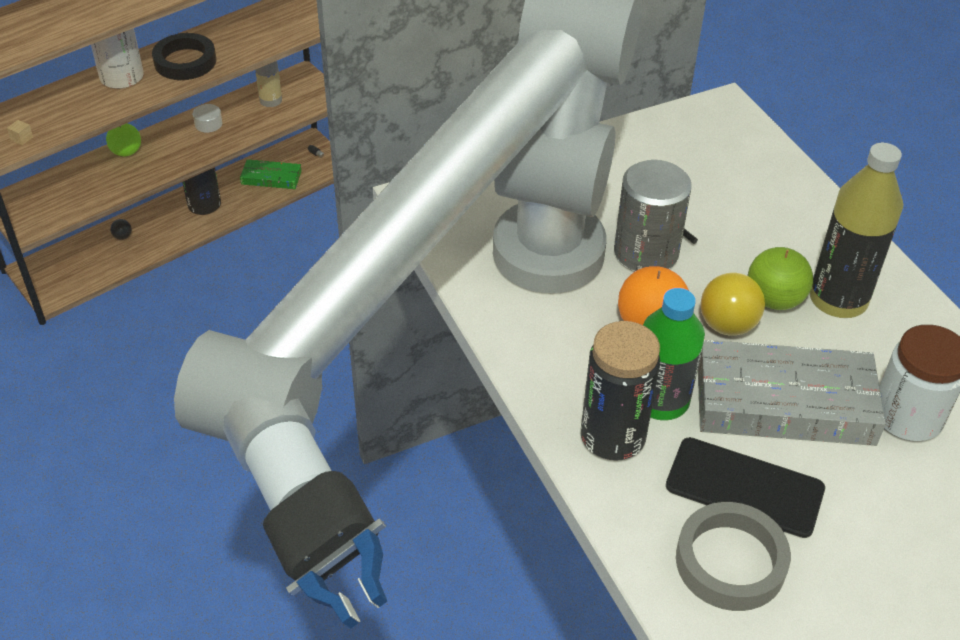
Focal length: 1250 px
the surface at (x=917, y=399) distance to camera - 1.19m
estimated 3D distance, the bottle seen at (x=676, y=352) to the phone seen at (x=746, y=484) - 0.14m
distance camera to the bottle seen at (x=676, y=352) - 1.18m
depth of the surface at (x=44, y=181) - 2.25m
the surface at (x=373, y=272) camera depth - 1.16m
